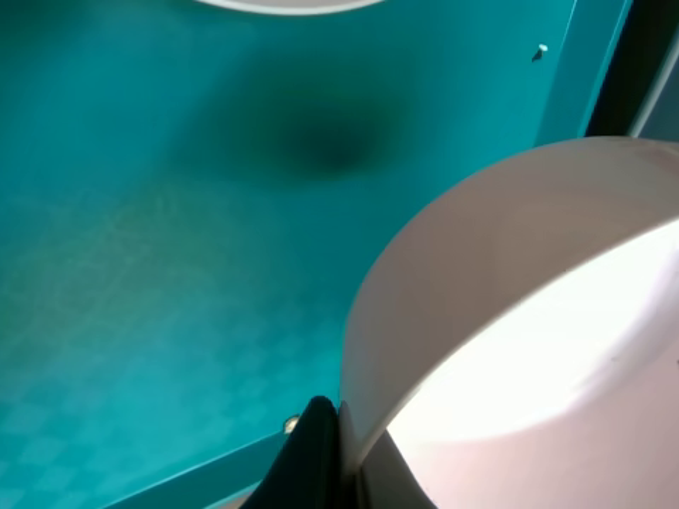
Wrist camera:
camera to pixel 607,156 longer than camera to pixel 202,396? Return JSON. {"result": false}
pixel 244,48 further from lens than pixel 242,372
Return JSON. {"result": false}
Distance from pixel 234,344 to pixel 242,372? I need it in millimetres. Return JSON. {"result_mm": 18}
